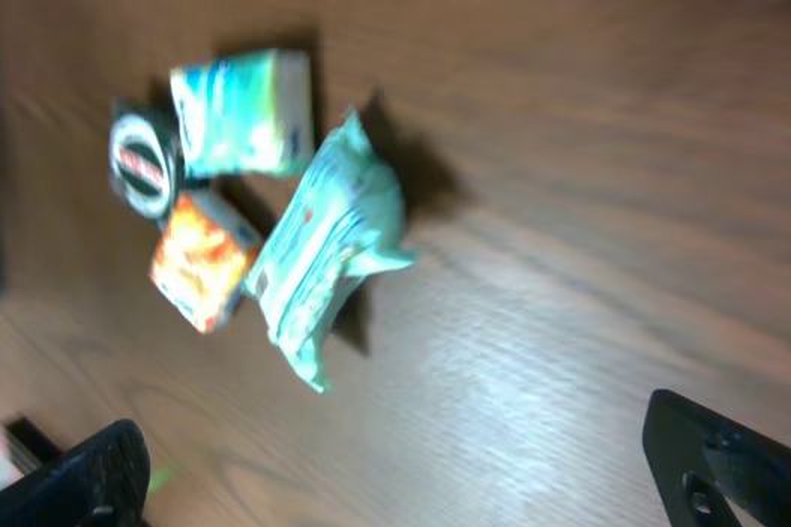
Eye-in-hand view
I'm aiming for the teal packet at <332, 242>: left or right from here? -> left
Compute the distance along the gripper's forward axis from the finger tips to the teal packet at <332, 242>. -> 0.120 metres
